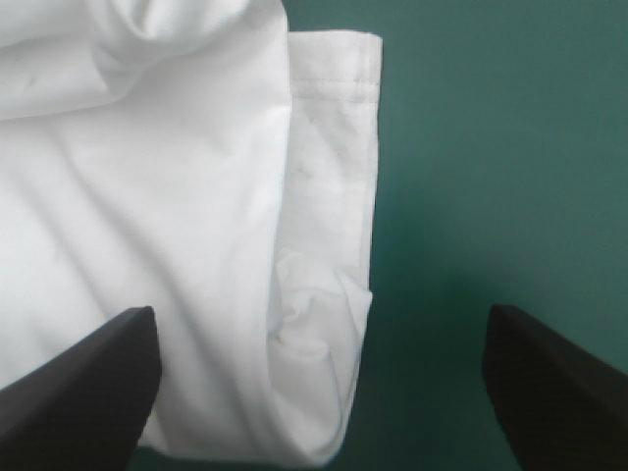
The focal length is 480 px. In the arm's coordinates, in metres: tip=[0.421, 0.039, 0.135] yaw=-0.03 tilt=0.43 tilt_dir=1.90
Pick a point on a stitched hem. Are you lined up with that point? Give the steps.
Stitched hem: pixel (334, 79)
Going straight down, the gripper lands at: (333, 317)
Gap right in the image ≈ -0.002 m
Gap up in the image ≈ 0.080 m
Image right, in the arm's axes = (cos(yaw), sin(yaw)) = (cos(-0.03), sin(-0.03)) = (1.000, -0.030)
Image up, in the arm's axes = (-sin(yaw), cos(yaw)) = (0.030, 1.000)
Move = gap right · image right + gap up · image up = -0.002 · (1.000, -0.030) + 0.080 · (0.030, 1.000) = (0.000, 0.080) m
Target = tip + move = (0.421, 0.039) + (0.000, 0.080) = (0.421, 0.119) m
Distance to move = √(0.000² + 0.080²) = 0.080 m
Lined up (within 0.02 m)? 0.080 ≥ 0.02, so no
